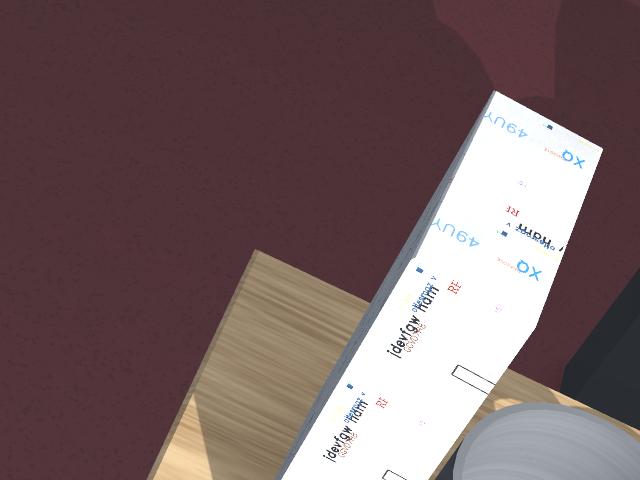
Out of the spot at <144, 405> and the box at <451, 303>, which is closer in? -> The box at <451, 303> is the nearer one.
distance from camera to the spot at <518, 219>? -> 46.8 centimetres.
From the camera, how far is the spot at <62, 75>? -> 206.0 centimetres or so.
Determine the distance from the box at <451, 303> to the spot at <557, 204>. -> approx 5.4 centimetres
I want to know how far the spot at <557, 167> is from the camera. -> It's about 49.0 centimetres away.
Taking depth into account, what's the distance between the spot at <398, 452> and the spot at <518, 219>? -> 8.3 centimetres or so.
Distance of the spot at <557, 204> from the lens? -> Roughly 47.8 centimetres from the viewpoint.
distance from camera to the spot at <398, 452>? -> 49.2 centimetres or so.
